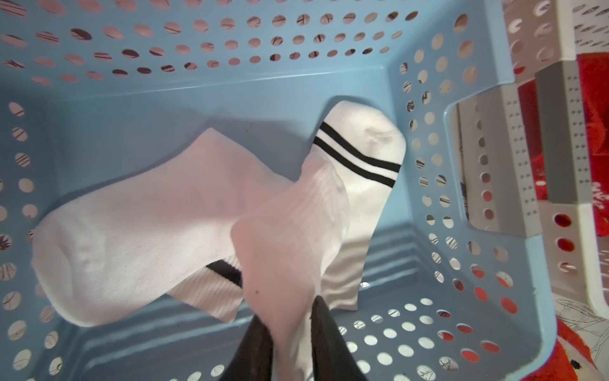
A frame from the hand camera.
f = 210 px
[request] What's farther from the viewpoint: the spot at pixel (60, 242) or the spot at pixel (386, 50)? Reply in plain English.
[reply] The spot at pixel (386, 50) is deeper.
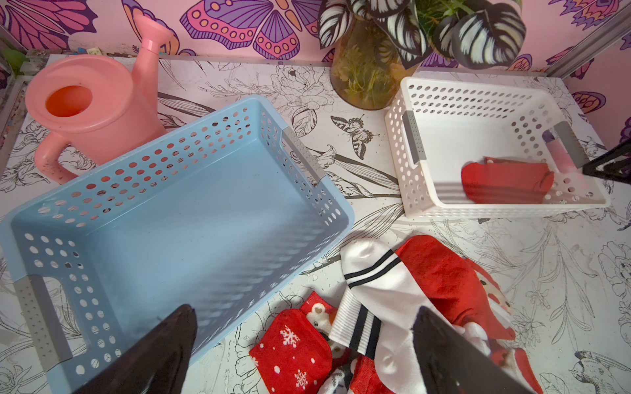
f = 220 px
[request] What's farther from the viewpoint: the spot at pixel (99, 240) or the spot at pixel (540, 230)? Reply in plain English.
[reply] The spot at pixel (540, 230) is deeper.
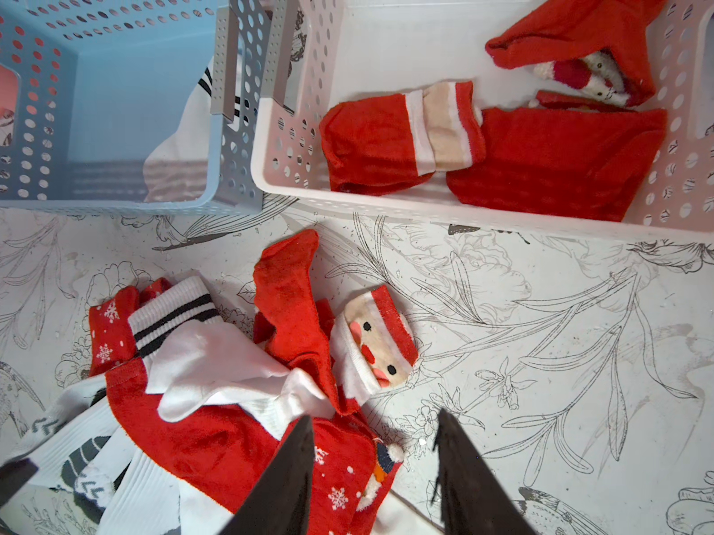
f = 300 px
[request] What's farther from the viewpoint: the spot at pixel (187, 350) or the spot at pixel (86, 511)? Reply in plain English.
[reply] The spot at pixel (86, 511) is deeper.
